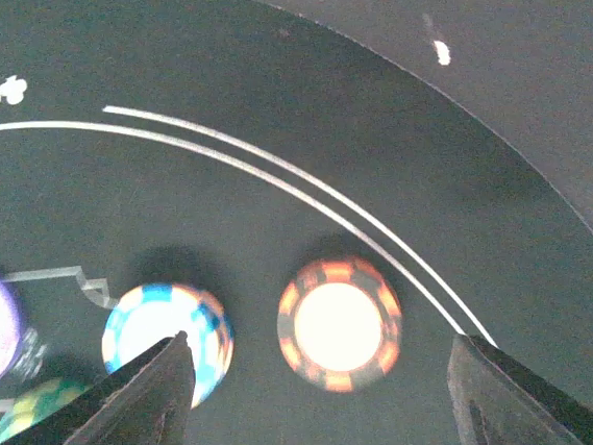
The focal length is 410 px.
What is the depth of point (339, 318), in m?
0.129
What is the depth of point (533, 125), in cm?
12.7
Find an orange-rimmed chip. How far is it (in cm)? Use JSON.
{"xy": [340, 316], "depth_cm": 12.9}
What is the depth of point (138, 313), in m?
0.131
